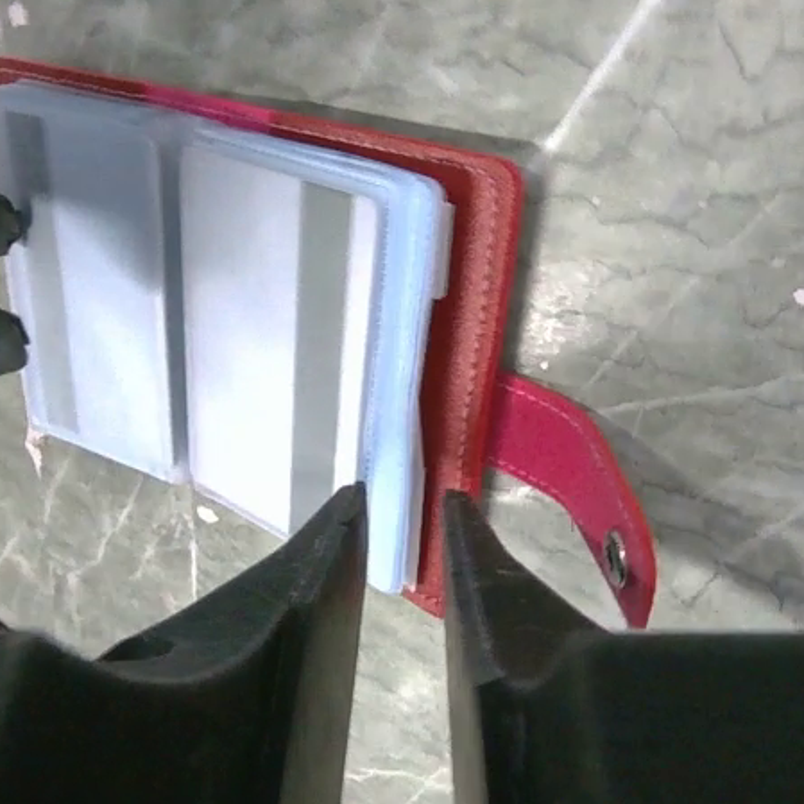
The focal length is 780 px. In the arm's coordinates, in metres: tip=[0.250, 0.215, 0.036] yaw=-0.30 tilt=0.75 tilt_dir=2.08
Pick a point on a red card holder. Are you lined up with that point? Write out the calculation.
Red card holder: pixel (504, 423)
Going straight down, the gripper lands at: (451, 469)
Gap right in the image ≈ 0.009 m
Gap up in the image ≈ 0.011 m
Image right, in the arm's axes = (cos(yaw), sin(yaw)) = (cos(-0.30), sin(-0.30)) = (0.955, -0.296)
Image up, in the arm's axes = (-sin(yaw), cos(yaw)) = (0.296, 0.955)
Move = gap right * image right + gap up * image up = 0.009 * (0.955, -0.296) + 0.011 * (0.296, 0.955) = (0.012, 0.008) m
Target = tip + move = (0.250, 0.215) + (0.012, 0.008) = (0.262, 0.223) m
Distance to move = sqrt(0.012^2 + 0.008^2) = 0.014 m
Lined up (within 0.02 m)? 0.014 < 0.02, so yes
